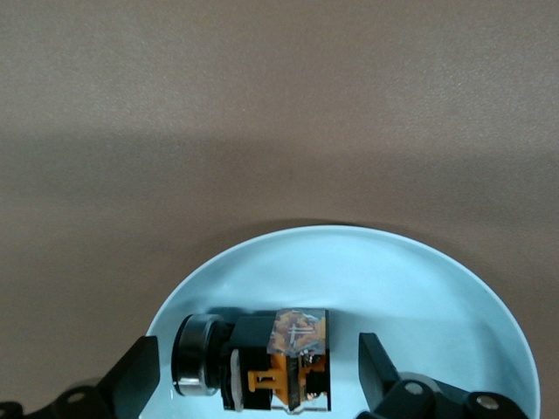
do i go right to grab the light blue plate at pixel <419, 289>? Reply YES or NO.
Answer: YES
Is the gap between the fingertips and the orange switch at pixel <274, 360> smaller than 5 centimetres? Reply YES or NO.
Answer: YES
